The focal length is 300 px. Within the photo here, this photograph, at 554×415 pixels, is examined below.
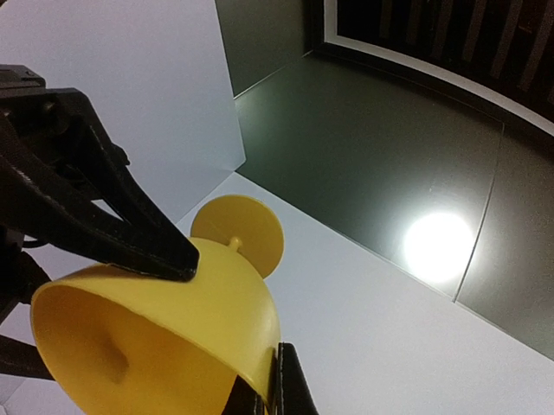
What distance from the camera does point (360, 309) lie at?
562 mm

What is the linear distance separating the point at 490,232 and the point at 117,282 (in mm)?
904

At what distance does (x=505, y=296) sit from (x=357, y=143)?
65.0 centimetres

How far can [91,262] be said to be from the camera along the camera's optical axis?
54.1cm

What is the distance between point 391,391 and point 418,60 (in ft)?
4.595

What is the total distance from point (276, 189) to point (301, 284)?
32.3 centimetres

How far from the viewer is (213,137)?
0.681m

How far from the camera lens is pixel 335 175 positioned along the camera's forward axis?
86.0 centimetres

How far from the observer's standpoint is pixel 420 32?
1152mm

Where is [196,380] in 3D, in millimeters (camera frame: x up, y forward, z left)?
(-78, 116, 34)

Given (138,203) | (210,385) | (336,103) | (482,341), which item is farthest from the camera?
(336,103)

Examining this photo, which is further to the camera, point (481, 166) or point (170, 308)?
point (481, 166)

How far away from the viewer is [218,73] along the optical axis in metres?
0.594

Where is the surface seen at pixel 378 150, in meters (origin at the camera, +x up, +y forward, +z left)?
(0.185, 0.908, -0.348)

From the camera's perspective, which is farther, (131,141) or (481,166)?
(481,166)

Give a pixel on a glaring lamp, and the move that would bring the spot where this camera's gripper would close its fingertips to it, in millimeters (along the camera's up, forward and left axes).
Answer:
[437,246], offset (-48, 589, -430)

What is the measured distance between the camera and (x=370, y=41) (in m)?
1.346

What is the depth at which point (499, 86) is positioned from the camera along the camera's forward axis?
100.9 centimetres
